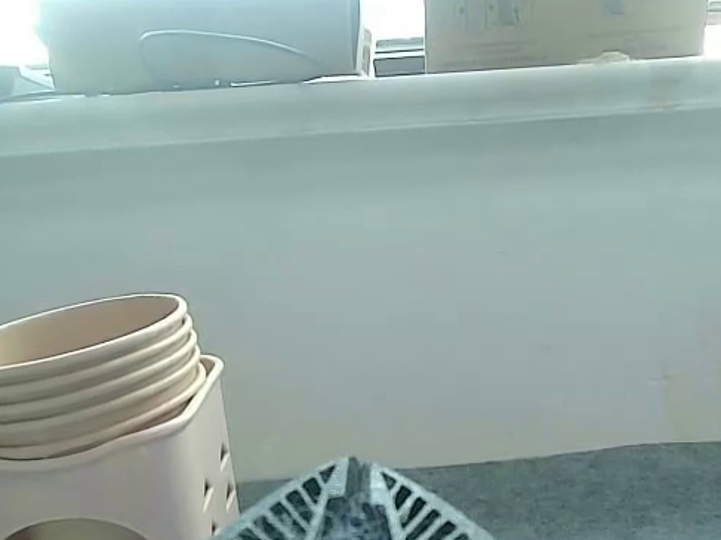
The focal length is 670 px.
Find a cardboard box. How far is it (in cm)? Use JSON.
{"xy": [477, 30], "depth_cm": 45.0}
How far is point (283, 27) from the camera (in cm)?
37.9
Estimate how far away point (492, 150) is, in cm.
43.0
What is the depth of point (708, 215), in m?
0.448
